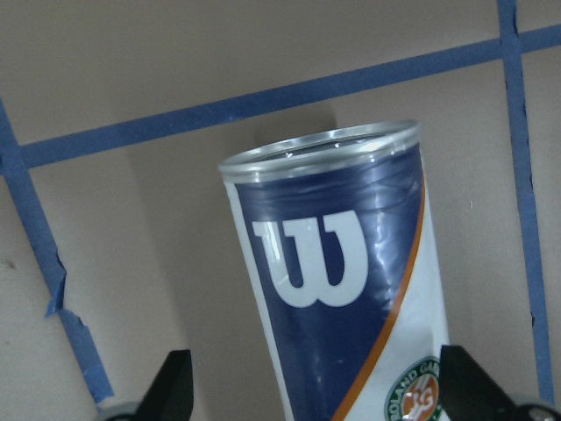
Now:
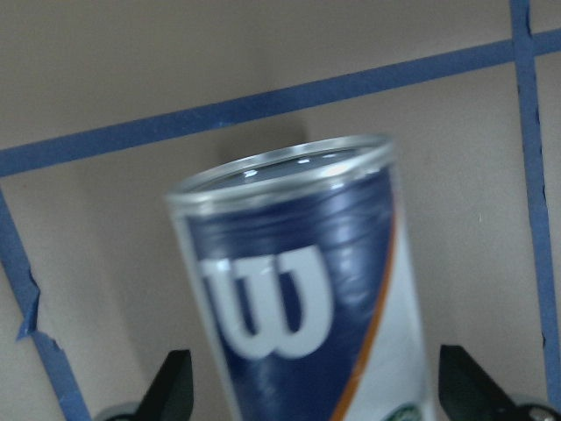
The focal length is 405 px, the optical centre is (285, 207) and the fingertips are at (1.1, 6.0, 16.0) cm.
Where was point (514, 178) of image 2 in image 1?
[503, 167]
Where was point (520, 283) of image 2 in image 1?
[509, 265]
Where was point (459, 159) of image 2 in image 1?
[451, 149]
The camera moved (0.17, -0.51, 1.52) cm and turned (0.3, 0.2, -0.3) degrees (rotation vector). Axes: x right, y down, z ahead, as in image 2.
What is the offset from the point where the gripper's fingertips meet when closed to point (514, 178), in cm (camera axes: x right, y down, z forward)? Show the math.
Same point in image 1: (503, 167)
Lens distortion: small
Corrected for the turn = (503, 167) rotated by (-0.3, -0.2, 0.3) degrees = (501, 170)
Shift in x = 501 - 514 = -13 px
Pixels from centre = 501 - 285 = 216 px
Depth = (focal length * move right - pixels from centre * move ahead) / shift = (405 * 0.17 - 216 * 1.52) / (-13) = (68.85 - 328.32) / (-13) = -259.47 / (-13) = 20.0 cm
Right of the camera = (x - centre x) * depth / focal length = (514 - 285) * 20.0 / 405 = 11.3 cm
Down from the camera = (y - centre y) * depth / focal length = (178 - 207) * 20.0 / 405 = -1.4 cm
Offset = (right, down, depth) - fingertips = (11.3, -1.4, 20.0) - (1.1, 6.0, 16.0) = (10.2, -7.4, 4.0) cm
Would closing now pinch that exact spot? no
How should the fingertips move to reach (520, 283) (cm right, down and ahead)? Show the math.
Same point in image 1: (509, 265)
Lens distortion: small
Corrected for the turn = (509, 265) rotated by (-0.3, -0.2, 0.3) degrees = (507, 268)
Shift in y = 268 - 283 = -15 px
Pixels from centre = 268 - 207 = 61 px
Depth = (focal length * move down - pixels from centre * move ahead) / shift = (405 * (-0.51) - 61 * 1.52) / (-15) = (-206.55 - 92.72) / (-15) = -299.27 / (-15) = 20.0 cm
Right of the camera = (x - centre x) * depth / focal length = (520 - 285) * 20.0 / 405 = 11.6 cm
Down from the camera = (y - centre y) * depth / focal length = (283 - 207) * 20.0 / 405 = 3.8 cm
Offset = (right, down, depth) - fingertips = (11.6, 3.8, 20.0) - (1.1, 6.0, 16.0) = (10.5, -2.2, 4.0) cm
Would closing now pinch that exact spot? no
